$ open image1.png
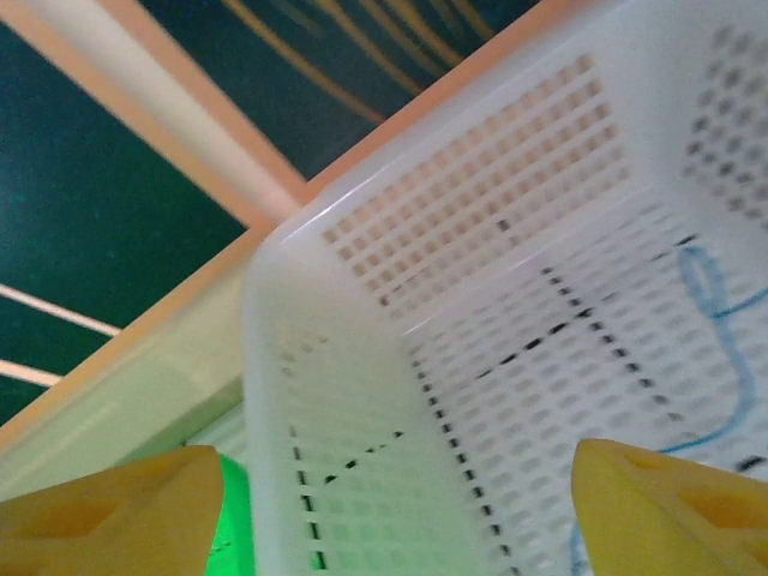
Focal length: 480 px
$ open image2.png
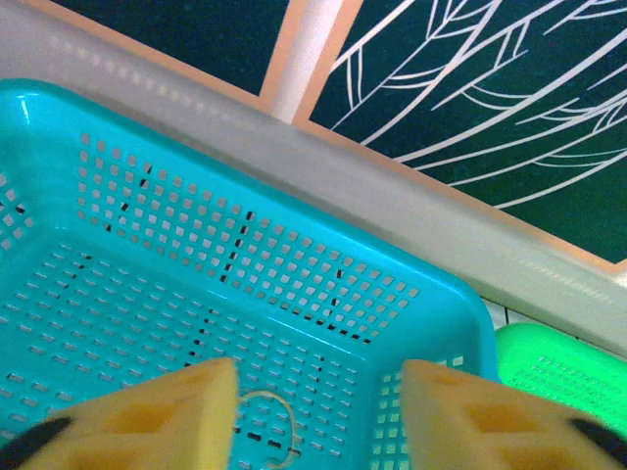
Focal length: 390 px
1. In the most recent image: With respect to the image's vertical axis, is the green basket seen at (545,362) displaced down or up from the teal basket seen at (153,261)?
Down.
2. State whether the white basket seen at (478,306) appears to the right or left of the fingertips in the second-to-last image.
Right.
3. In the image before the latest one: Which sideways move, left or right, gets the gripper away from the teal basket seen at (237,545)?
Right.
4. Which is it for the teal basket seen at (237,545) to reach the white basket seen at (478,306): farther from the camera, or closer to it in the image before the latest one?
Farther.
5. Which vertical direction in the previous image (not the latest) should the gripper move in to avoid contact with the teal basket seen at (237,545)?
Up.
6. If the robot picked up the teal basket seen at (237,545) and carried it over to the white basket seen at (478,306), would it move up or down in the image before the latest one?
Up.
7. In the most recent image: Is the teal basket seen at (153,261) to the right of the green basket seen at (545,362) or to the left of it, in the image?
Left.
